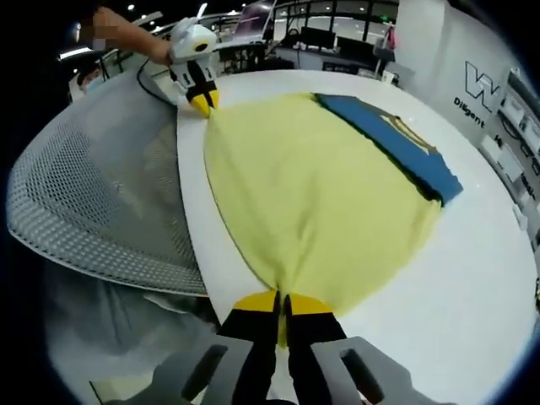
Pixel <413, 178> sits 204 millimeters from the camera.
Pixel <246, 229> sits 150 millimeters from the camera.
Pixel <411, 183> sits 197 millimeters from the camera.
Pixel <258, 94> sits 337 millimeters from the camera.
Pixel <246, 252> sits 139 millimeters from the camera.
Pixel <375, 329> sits 104 millimeters from the camera.
